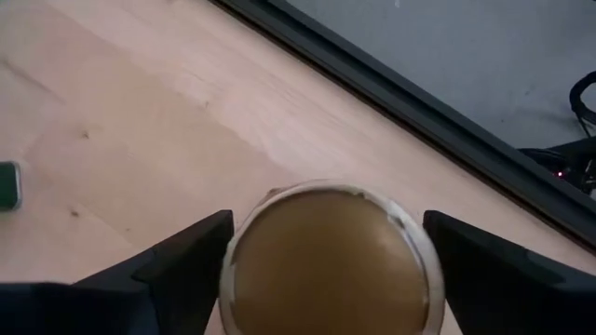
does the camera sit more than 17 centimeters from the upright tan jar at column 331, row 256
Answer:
No
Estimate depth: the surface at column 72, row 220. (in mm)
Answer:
186
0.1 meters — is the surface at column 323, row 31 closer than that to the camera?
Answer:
No
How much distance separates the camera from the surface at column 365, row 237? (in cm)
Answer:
7
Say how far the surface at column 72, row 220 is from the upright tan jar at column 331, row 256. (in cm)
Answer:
19
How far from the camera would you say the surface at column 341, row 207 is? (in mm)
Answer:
73
